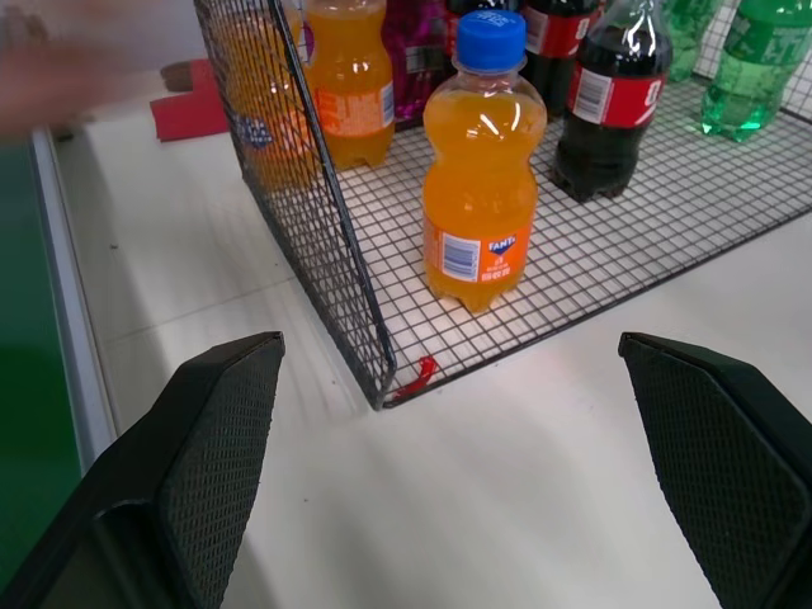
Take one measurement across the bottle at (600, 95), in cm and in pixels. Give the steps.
Real span ≈ 5.8 cm
Endpoints: (572, 87), (653, 111)
Span in pixels = √((653 − 572)² + (111 − 87)²) = 84 px
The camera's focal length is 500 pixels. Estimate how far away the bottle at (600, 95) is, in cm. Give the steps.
Depth = focal length × real span / span in pixels = 500 × 5.8 / 84 = 34.5 cm
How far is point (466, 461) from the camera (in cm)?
24.8
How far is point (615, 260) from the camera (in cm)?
34.9
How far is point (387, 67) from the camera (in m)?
0.379
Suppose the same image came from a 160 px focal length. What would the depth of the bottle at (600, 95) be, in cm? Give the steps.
Depth = focal length × real span / span in pixels = 160 × 5.8 / 84 = 11.0 cm
